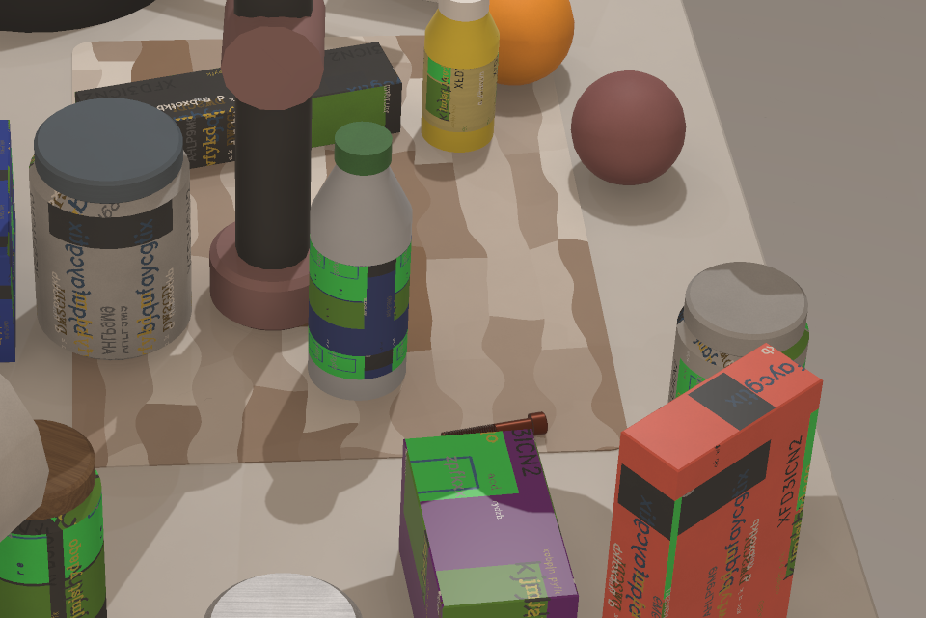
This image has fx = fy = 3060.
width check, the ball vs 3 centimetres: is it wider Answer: yes
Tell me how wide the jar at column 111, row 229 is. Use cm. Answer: 8
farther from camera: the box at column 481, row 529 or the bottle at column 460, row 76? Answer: bottle
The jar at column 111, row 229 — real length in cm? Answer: 14
